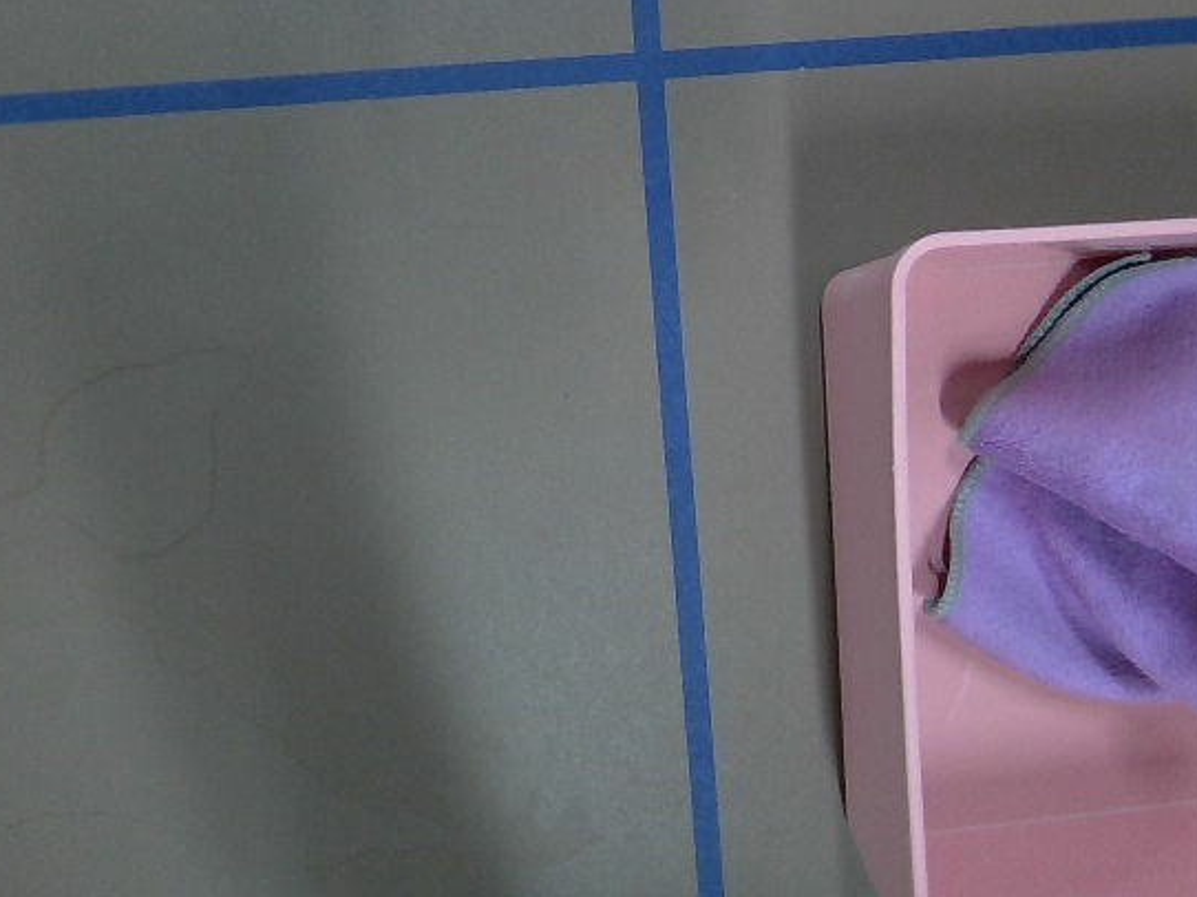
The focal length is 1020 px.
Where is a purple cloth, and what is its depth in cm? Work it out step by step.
Pixel: (1127, 553)
Edge pixels: (1113, 700), (1155, 262)
Size in the image = √((1155 − 1113)² + (700 − 262)²) = 440 px
True size ≈ 16.4 cm
Distance from the camera = focal length × true size / size in the image = 1020 × 16.4 / 440 = 38.0 cm
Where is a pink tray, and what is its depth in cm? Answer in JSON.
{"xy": [994, 785], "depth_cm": 40.2}
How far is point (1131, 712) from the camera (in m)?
0.405
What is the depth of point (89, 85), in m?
0.357
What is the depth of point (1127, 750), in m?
0.406
